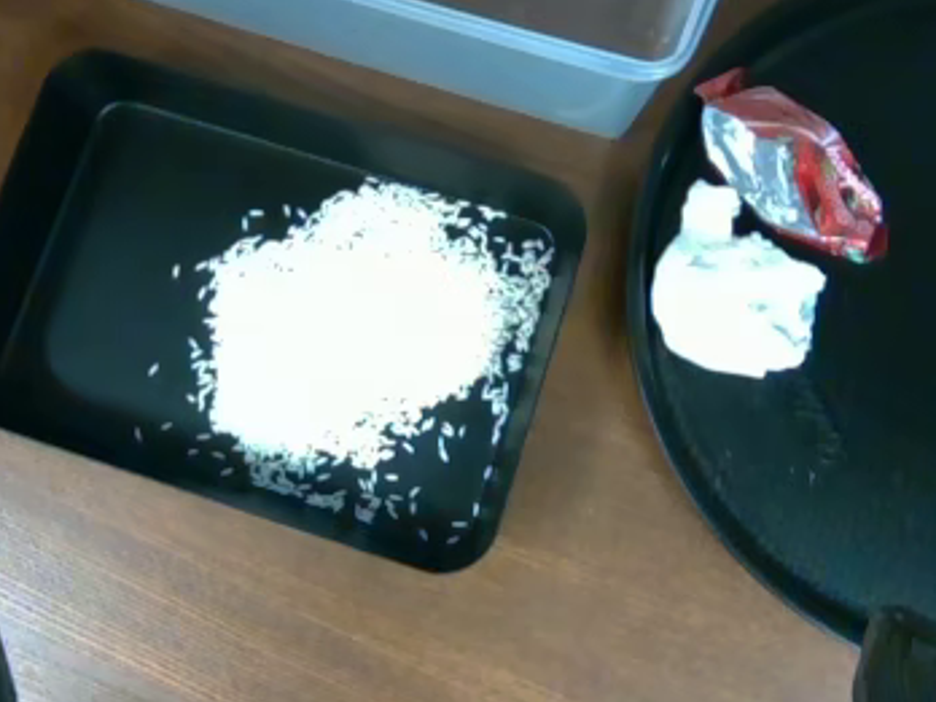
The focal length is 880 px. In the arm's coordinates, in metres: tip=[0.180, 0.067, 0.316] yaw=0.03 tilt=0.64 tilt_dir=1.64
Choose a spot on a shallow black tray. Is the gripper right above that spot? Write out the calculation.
Shallow black tray: pixel (160, 154)
Spot straight below the gripper: (455, 541)
Gap right in the picture ≈ -0.154 m
Gap up in the picture ≈ 0.192 m
Picture right, in the arm's axes = (cos(yaw), sin(yaw)) = (cos(0.03), sin(0.03)) = (1.000, 0.030)
Picture up, in the arm's axes = (-sin(yaw), cos(yaw)) = (-0.030, 1.000)
Move = gap right * picture right + gap up * picture up = -0.154 * (1.000, 0.030) + 0.192 * (-0.030, 1.000) = (-0.160, 0.187) m
Target = tip + move = (0.180, 0.067) + (-0.160, 0.187) = (0.020, 0.254) m
Distance to move = sqrt((-0.160)^2 + 0.187^2) = 0.246 m
Lined up (within 0.02 m)? 0.246 >= 0.02, so no
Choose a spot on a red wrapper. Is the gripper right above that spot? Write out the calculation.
Red wrapper: pixel (781, 157)
Spot straight below the gripper: (455, 541)
Gap right in the picture ≈ 0.149 m
Gap up in the picture ≈ 0.176 m
Picture right, in the arm's axes = (cos(yaw), sin(yaw)) = (cos(0.03), sin(0.03)) = (1.000, 0.030)
Picture up, in the arm's axes = (-sin(yaw), cos(yaw)) = (-0.030, 1.000)
Move = gap right * picture right + gap up * picture up = 0.149 * (1.000, 0.030) + 0.176 * (-0.030, 1.000) = (0.144, 0.180) m
Target = tip + move = (0.180, 0.067) + (0.144, 0.180) = (0.324, 0.247) m
Distance to move = sqrt(0.144^2 + 0.180^2) = 0.231 m
Lined up (within 0.02 m)? 0.231 >= 0.02, so no
